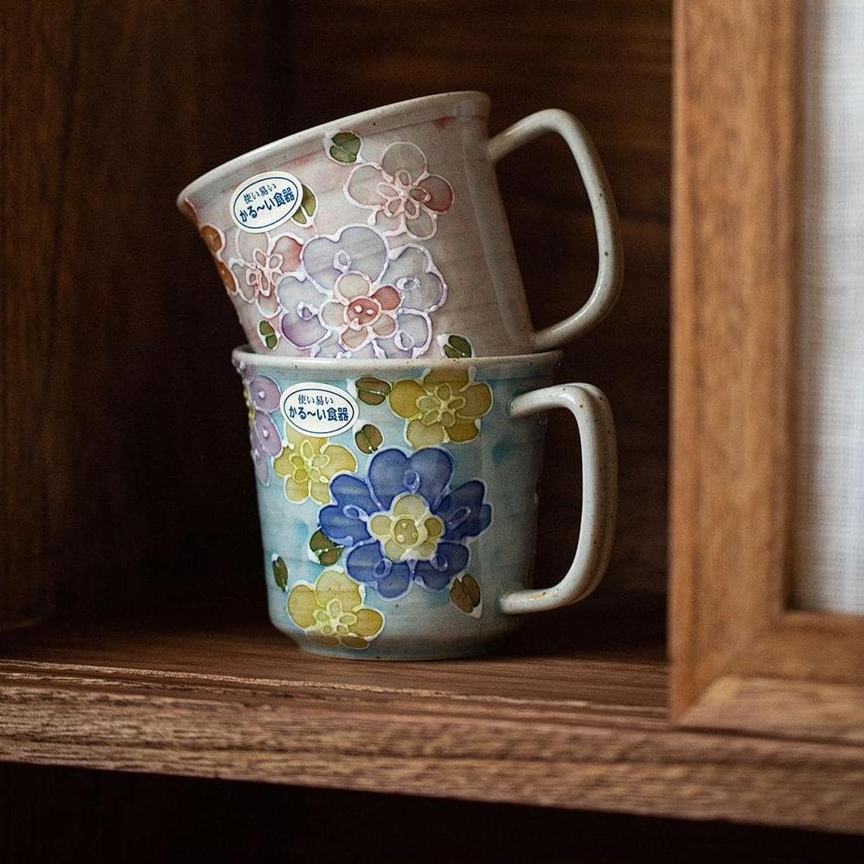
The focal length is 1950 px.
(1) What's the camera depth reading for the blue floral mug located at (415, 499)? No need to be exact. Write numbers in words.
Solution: Fifty-four centimetres
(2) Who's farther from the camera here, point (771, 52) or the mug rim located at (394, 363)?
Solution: The mug rim located at (394, 363)
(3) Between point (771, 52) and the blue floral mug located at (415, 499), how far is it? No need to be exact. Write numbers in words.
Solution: Sixteen centimetres
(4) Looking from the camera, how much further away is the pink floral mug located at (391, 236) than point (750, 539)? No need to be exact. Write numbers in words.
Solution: Eight centimetres
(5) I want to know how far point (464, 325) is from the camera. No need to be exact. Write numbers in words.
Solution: Fifty-four centimetres
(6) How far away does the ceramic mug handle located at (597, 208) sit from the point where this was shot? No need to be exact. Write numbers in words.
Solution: Fifty-six centimetres
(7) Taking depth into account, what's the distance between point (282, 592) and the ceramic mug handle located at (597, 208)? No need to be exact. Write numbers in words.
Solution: Fourteen centimetres
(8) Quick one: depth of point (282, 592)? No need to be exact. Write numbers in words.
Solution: Fifty-six centimetres
